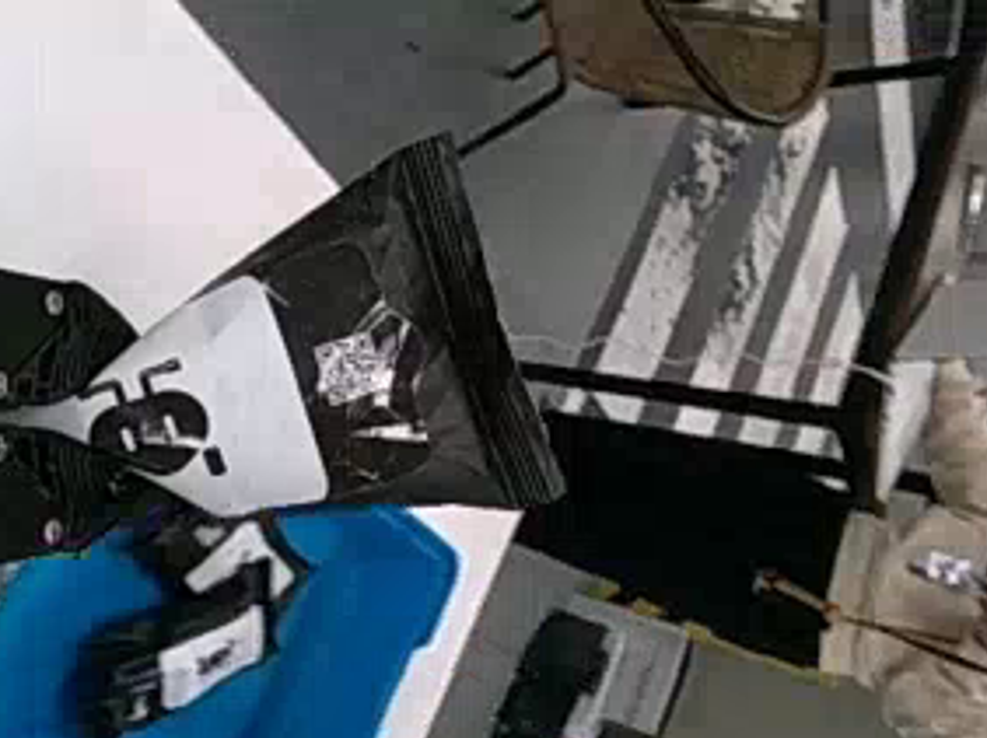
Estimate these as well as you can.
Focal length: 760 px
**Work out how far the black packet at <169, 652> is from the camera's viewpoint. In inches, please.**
16.9 in

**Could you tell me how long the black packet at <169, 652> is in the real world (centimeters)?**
12.6 cm

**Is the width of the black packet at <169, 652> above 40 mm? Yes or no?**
yes

